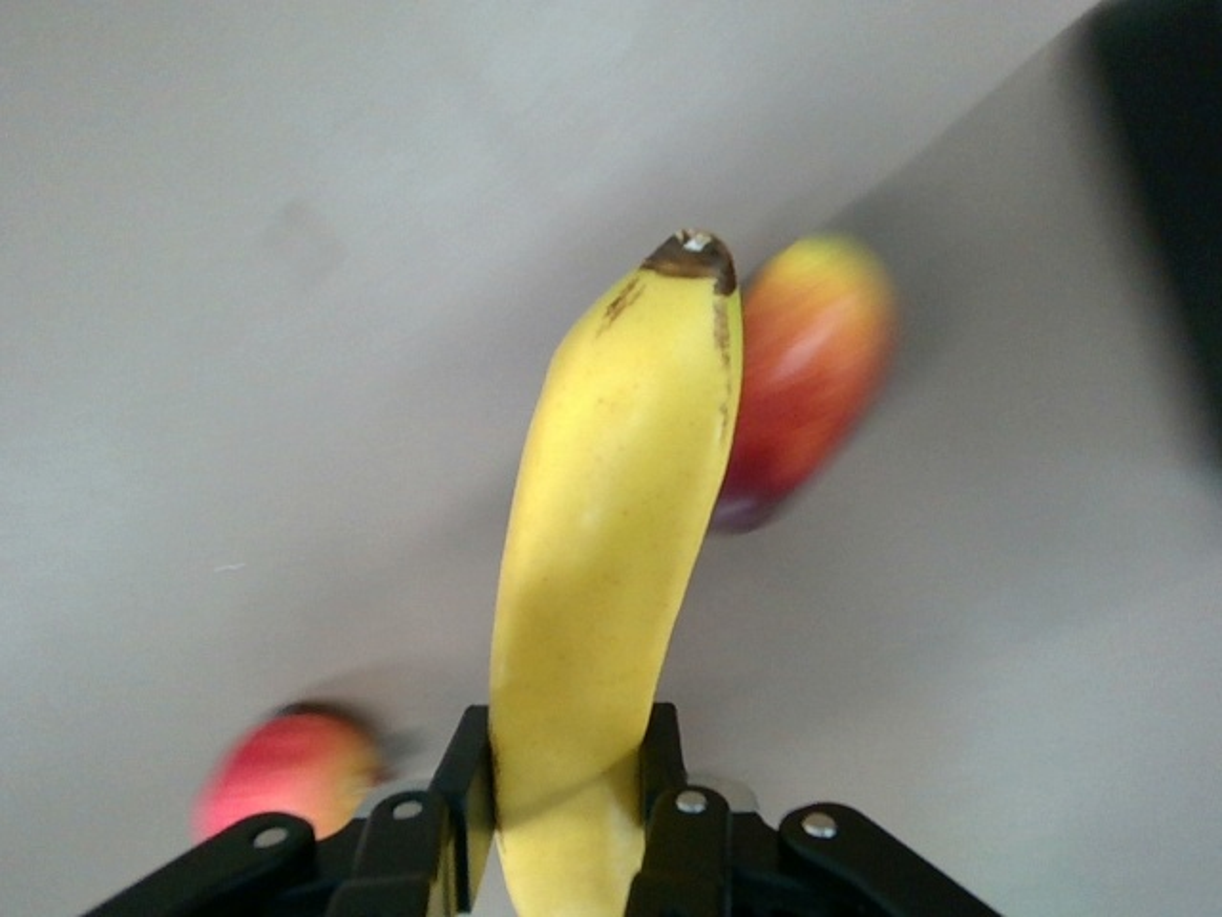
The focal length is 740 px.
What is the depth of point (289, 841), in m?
0.107
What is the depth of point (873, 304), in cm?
28.9
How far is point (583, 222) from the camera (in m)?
0.305
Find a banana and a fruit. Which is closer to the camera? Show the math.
Banana: at (625, 453), depth ~ 12.6 cm
Fruit: at (308, 763), depth ~ 35.5 cm
Depths: 12.6 < 35.5
Closer to the camera: banana
